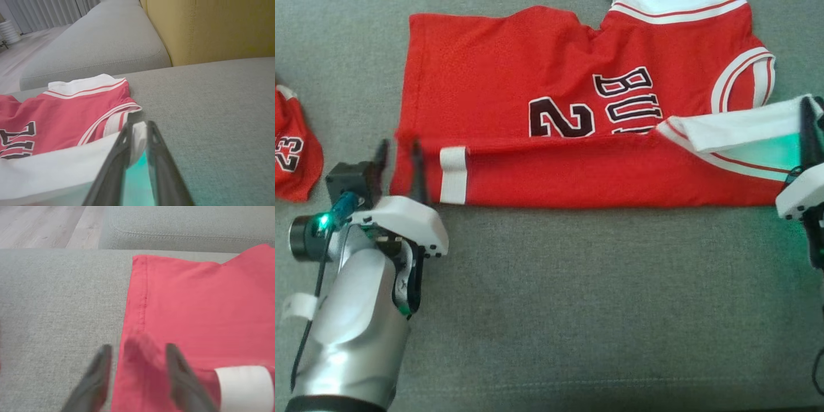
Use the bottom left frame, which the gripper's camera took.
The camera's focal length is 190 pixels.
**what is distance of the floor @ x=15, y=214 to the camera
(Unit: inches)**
The floor @ x=15, y=214 sits about 59.3 inches away.

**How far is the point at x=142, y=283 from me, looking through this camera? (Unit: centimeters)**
It's roughly 20.4 centimeters from the lens.

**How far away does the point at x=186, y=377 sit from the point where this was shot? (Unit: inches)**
It's roughly 3.2 inches from the lens.

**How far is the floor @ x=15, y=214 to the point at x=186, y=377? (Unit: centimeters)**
They're about 185.8 centimeters apart.

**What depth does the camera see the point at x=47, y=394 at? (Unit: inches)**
Maybe 4.6 inches.

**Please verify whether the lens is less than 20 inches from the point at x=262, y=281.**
Yes.

